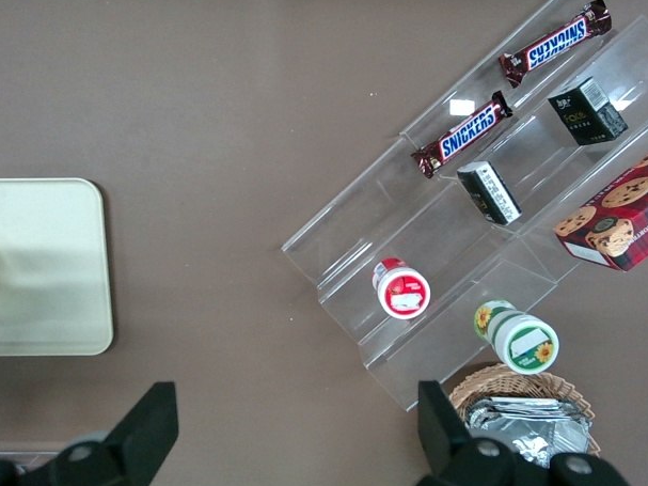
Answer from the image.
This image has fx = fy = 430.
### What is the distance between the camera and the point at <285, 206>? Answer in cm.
Around 60.8 centimetres

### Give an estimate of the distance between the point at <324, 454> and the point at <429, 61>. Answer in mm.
Around 602 millimetres

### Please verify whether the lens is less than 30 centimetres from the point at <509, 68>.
No

